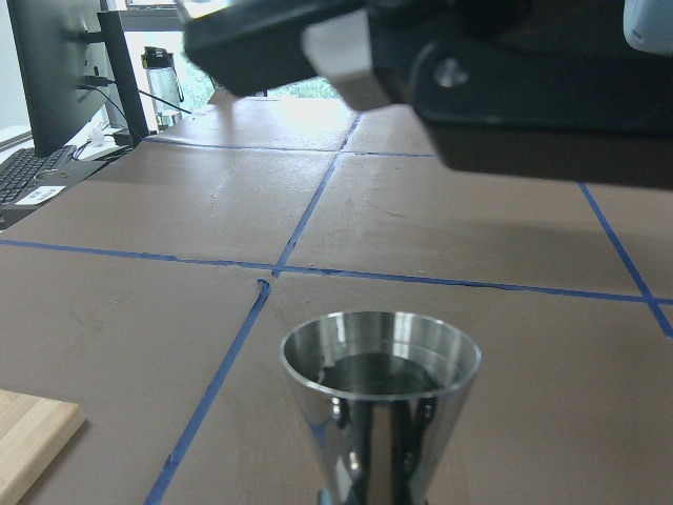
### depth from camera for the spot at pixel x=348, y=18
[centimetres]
About 9.0 cm.

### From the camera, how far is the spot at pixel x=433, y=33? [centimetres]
I'd say 8.5 cm.

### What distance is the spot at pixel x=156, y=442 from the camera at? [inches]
Depth: 14.4 in.

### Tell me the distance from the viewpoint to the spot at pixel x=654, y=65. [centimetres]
It's roughly 7.2 cm from the lens.

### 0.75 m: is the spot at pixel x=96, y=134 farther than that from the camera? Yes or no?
yes

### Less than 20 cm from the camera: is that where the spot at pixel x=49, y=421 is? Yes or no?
no

